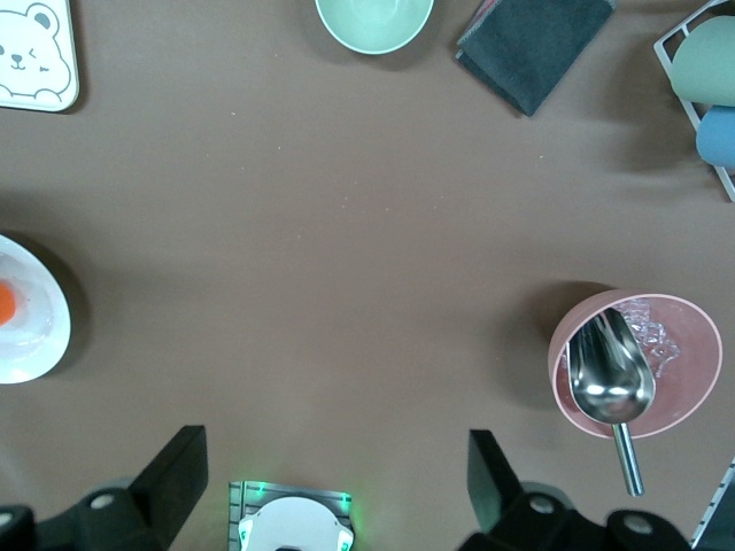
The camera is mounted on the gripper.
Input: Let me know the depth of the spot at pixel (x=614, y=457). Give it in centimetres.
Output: 68.0
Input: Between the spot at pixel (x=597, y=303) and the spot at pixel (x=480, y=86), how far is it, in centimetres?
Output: 29.0
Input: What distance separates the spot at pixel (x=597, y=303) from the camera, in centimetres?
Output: 52.5
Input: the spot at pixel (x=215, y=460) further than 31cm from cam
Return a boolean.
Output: True
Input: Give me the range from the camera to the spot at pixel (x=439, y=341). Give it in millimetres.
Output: 620
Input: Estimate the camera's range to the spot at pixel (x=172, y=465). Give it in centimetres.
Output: 12.4
